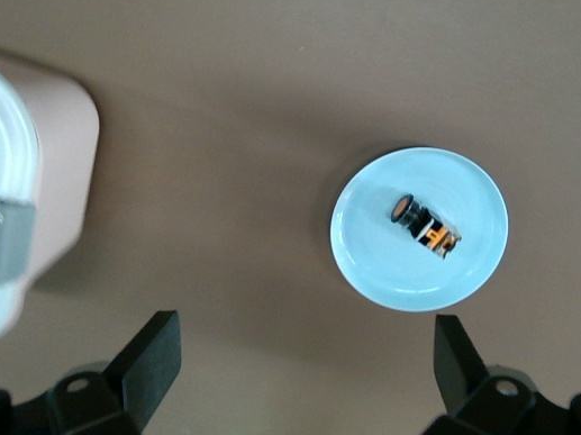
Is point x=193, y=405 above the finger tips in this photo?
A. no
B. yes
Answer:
A. no
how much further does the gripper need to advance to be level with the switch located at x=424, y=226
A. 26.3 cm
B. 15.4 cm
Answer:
A. 26.3 cm
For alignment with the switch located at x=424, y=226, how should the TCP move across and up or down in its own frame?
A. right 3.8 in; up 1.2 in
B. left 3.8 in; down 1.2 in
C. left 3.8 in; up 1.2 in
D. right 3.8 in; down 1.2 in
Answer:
D. right 3.8 in; down 1.2 in
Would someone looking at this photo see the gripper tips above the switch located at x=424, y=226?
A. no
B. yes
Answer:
A. no
